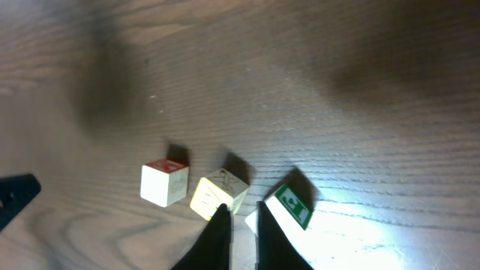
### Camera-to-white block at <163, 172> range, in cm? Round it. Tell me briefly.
Somewhere near 20 cm.

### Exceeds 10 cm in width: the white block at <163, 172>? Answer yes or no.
No

